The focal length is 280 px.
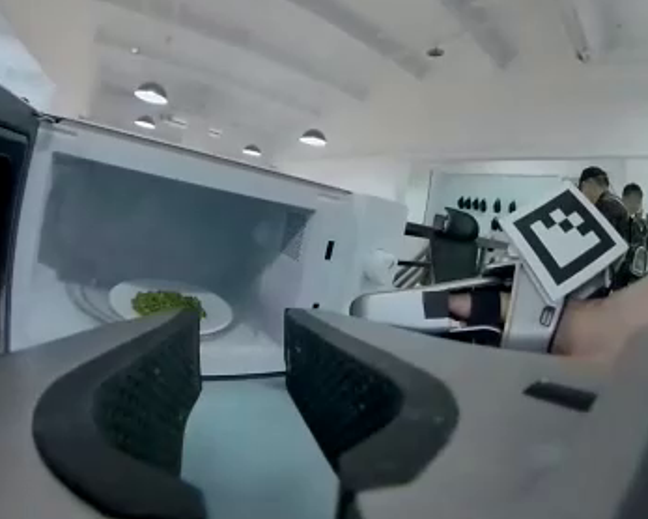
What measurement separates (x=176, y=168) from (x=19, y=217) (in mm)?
149

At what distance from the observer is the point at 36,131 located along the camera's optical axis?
132 mm

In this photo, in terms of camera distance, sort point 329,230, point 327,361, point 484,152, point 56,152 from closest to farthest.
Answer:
point 327,361
point 56,152
point 329,230
point 484,152

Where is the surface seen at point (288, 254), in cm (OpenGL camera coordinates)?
(-4.5, 0.5, -37.1)

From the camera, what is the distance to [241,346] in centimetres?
33.4

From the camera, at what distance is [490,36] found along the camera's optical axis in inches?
115.31

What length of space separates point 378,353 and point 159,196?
482 millimetres

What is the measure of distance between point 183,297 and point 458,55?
4.894m

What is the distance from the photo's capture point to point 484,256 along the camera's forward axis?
2598mm

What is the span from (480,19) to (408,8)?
962mm

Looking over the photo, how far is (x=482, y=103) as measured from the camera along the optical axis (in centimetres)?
397.3

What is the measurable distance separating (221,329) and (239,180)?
188 millimetres

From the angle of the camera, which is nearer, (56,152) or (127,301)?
(56,152)

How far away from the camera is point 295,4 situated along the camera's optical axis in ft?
8.727

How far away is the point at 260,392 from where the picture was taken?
33.8 centimetres

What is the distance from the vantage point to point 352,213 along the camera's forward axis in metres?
0.345

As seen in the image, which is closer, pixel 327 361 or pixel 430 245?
pixel 327 361

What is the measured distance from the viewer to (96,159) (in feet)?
0.582

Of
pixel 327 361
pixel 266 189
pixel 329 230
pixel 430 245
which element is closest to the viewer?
pixel 327 361

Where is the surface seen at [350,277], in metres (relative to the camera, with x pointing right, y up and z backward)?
(0.031, -0.021, -0.353)

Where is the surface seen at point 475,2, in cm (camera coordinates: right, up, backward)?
(201.9, 276.1, -237.9)

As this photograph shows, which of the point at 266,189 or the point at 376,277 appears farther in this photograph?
the point at 376,277

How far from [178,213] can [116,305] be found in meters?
0.229
